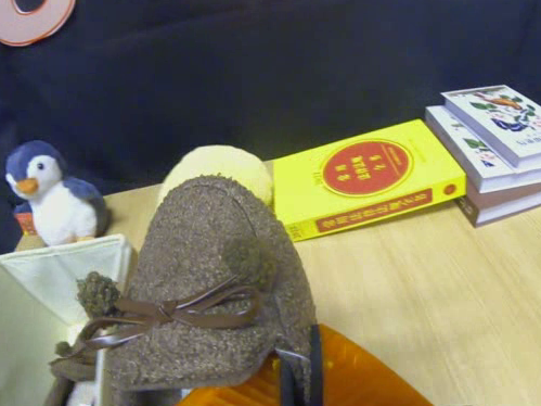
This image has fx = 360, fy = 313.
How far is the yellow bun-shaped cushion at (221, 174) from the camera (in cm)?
49.8
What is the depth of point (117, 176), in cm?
74.2
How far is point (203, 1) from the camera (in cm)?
52.9
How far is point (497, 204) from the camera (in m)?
0.440
